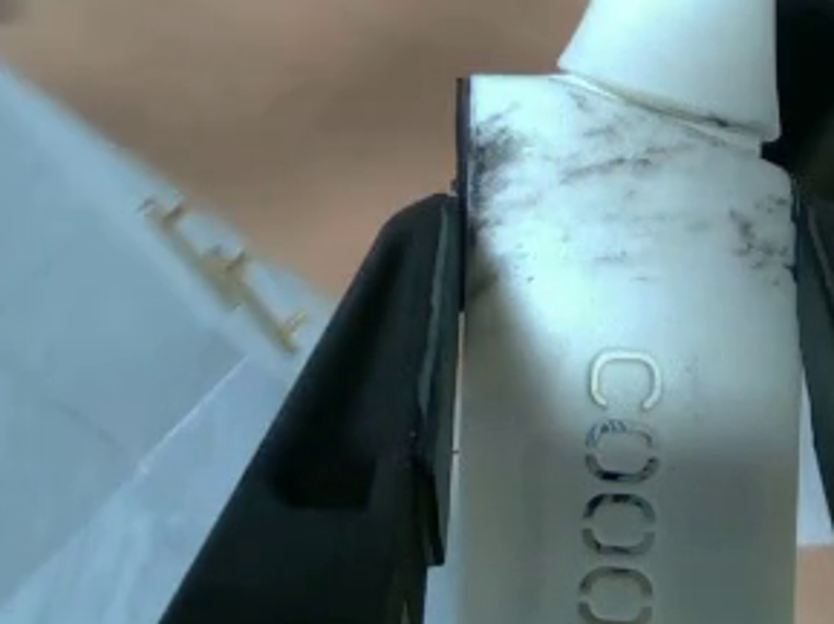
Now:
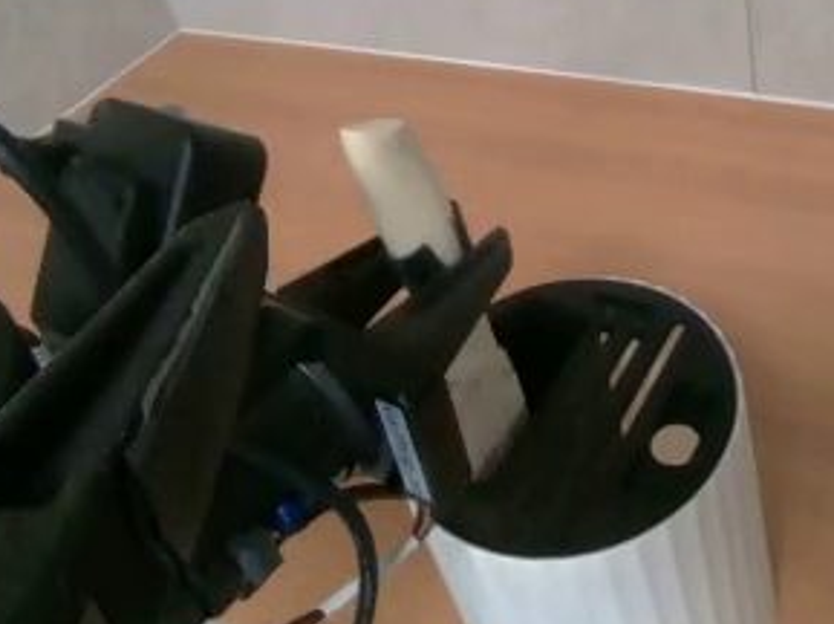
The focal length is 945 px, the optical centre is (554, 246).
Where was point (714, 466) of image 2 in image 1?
out of view
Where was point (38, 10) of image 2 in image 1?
out of view
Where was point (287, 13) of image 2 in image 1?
out of view
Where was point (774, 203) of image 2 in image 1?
out of view
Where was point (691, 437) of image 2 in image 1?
out of view
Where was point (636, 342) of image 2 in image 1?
out of view
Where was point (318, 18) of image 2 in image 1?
out of view
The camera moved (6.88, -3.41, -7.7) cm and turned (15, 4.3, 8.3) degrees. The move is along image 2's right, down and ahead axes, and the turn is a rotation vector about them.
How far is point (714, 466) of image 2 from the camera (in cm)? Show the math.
Match in image 1: out of view, so can't triangulate
Depth by eye ≈ 35.1 cm
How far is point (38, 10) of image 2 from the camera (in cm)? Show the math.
Match in image 1: out of view, so can't triangulate
Depth by eye ≈ 103.1 cm
